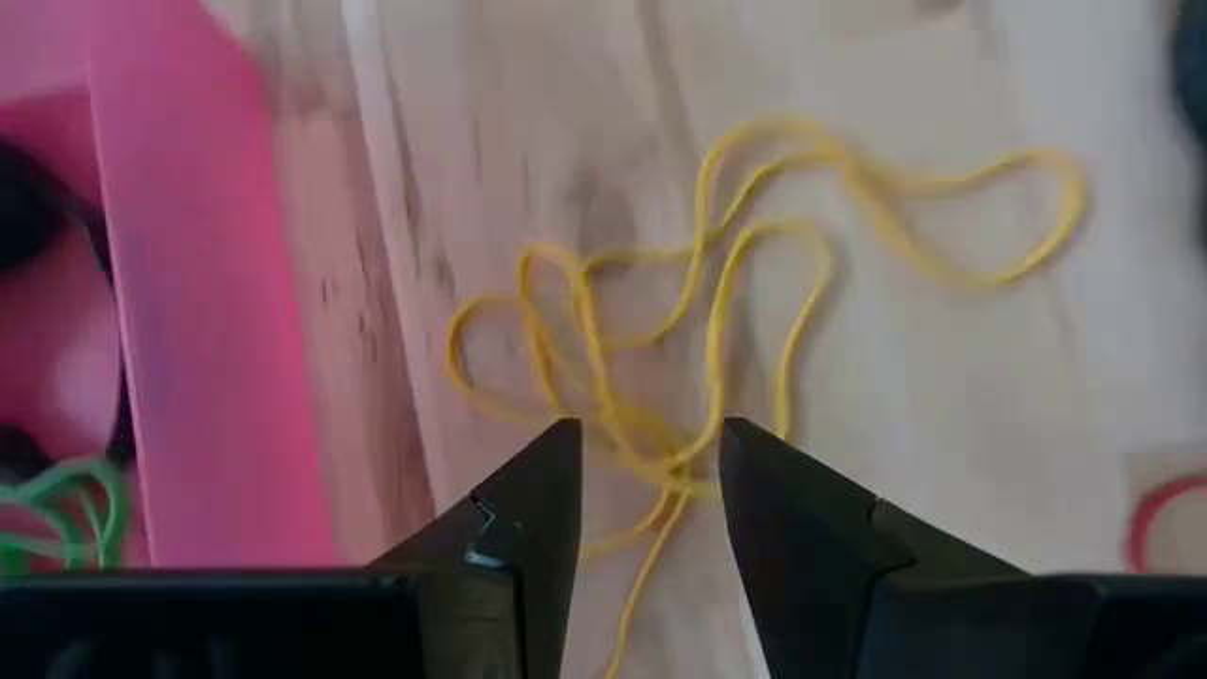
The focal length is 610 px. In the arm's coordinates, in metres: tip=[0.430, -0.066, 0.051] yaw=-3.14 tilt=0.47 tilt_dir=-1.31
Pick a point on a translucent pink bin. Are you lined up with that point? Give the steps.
Translucent pink bin: at (132, 93)
Where the gripper would land: (674, 437)
Gap right in the image ≈ -0.114 m
Gap up in the image ≈ 0.076 m
Image right, in the arm's axes = (cos(yaw), sin(yaw)) = (cos(-3.14), sin(-3.14)) = (-1.000, -0.002)
Image up, in the arm's axes = (-sin(yaw), cos(yaw)) = (0.002, -1.000)
Move = gap right × image right + gap up × image up = -0.114 × (-1.000, -0.002) + 0.076 × (0.002, -1.000) = (0.114, -0.076) m
Goal = tip + move = (0.430, -0.066) + (0.114, -0.076) = (0.544, -0.142) m
Distance to move = √(0.114² + (-0.076)²) = 0.137 m
Lined up (within 0.02 m)? 0.137 ≥ 0.02, so no
